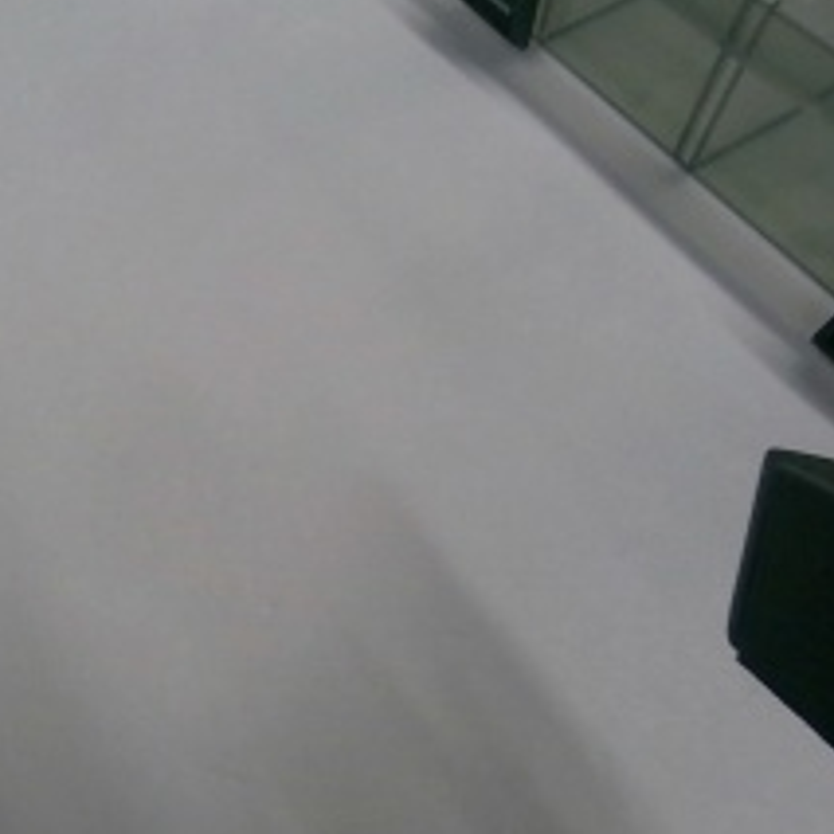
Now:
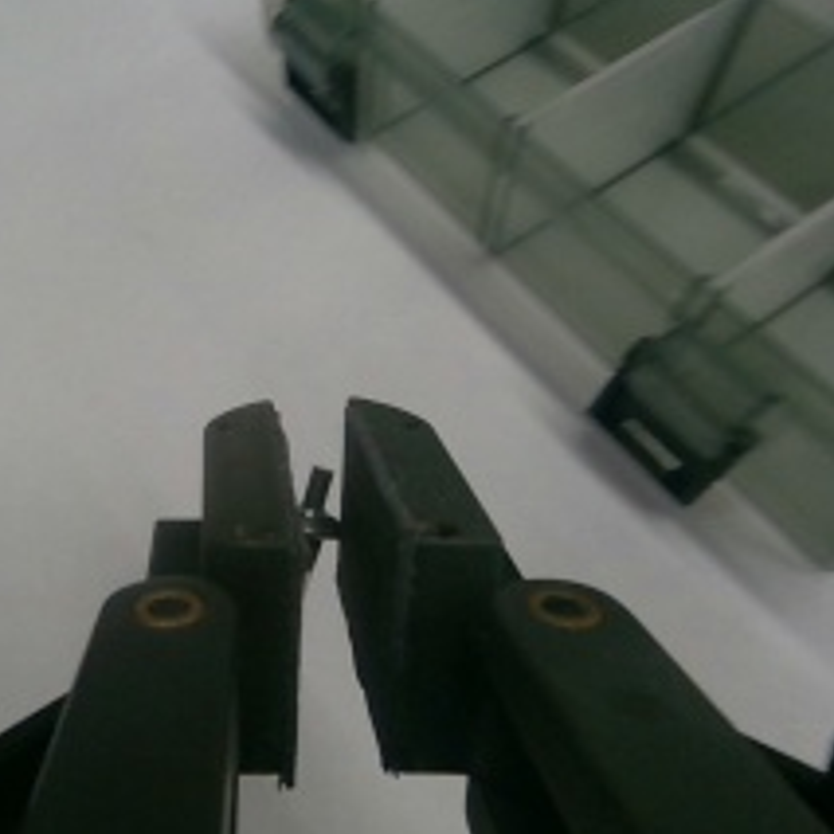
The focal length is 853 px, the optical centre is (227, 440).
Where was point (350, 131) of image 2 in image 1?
[522, 36]
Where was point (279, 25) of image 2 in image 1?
out of view
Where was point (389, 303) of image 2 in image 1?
[570, 219]
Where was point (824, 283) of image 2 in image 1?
out of view
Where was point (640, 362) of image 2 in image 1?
out of view
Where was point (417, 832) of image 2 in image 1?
[632, 794]
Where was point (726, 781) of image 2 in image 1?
on the gripper
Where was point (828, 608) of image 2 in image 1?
out of view
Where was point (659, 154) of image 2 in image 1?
out of view
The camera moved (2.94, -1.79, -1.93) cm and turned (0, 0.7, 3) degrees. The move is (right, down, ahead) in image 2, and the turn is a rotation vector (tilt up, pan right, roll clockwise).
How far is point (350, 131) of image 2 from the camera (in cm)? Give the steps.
Match in image 1: (522, 36)
Lens distortion: small
With the camera's turn undone = (522, 36) rotated by (0, -0.7, -3) degrees = (489, 23)
Shift in x = 489 - 350 = 139 px
Pixels from centre = 489 - 227 = 262 px
Depth = (focal length × move right - pixels from centre × move ahead) / shift = (853 × 2.94 - 262 × (-1.93)) / 139 = (2507.82 - (-505.66)) / 139 = 3013.48 / 139 = 21.7 cm
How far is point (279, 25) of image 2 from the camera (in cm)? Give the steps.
Match in image 1: out of view, so can't triangulate
Depth by eye ≈ 20.2 cm
